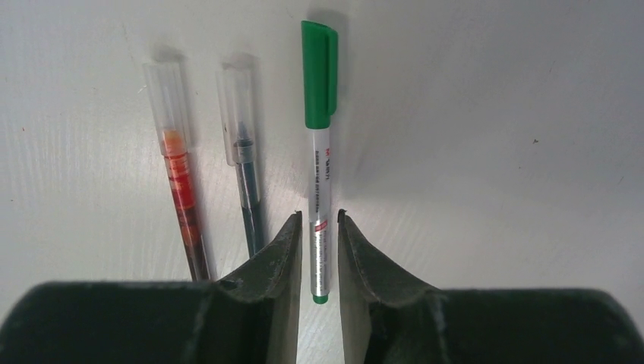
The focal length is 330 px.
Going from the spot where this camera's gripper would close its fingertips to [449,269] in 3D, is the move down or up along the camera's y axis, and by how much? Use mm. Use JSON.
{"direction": "down", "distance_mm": 31}

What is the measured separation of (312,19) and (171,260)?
147mm

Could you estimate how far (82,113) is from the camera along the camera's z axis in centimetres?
15.1

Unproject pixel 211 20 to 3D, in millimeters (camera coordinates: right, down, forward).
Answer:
(-46, -66, 132)

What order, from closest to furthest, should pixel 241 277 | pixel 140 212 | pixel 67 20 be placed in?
pixel 241 277
pixel 67 20
pixel 140 212

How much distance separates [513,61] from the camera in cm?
13.3

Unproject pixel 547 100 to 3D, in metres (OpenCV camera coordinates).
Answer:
(0.095, -0.035, 0.138)

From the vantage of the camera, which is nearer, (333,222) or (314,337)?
(333,222)

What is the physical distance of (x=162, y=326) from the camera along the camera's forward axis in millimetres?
32

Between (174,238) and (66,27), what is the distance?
10.8cm

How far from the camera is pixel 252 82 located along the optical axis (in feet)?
0.464

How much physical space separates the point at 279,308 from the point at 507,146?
0.131m

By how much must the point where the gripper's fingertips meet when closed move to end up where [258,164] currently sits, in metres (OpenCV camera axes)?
(-0.030, -0.025, 0.007)

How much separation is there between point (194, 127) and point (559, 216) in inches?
7.15

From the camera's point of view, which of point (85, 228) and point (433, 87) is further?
point (85, 228)

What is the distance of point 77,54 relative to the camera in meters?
0.140

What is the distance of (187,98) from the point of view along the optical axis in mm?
146

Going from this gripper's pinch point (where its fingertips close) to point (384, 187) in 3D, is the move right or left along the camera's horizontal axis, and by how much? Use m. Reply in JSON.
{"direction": "right", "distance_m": 0.031}

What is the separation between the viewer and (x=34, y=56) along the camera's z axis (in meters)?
0.142

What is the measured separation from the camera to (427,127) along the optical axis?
14.6 cm

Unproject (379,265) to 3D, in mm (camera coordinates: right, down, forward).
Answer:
(15, 22, 89)

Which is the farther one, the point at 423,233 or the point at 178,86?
the point at 423,233

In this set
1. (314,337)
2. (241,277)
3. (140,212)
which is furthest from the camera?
(314,337)

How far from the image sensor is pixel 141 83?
0.144 m

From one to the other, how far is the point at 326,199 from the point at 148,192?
92 millimetres

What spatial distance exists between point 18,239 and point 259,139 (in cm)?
15.6

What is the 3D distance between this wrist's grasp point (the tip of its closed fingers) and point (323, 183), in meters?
0.017
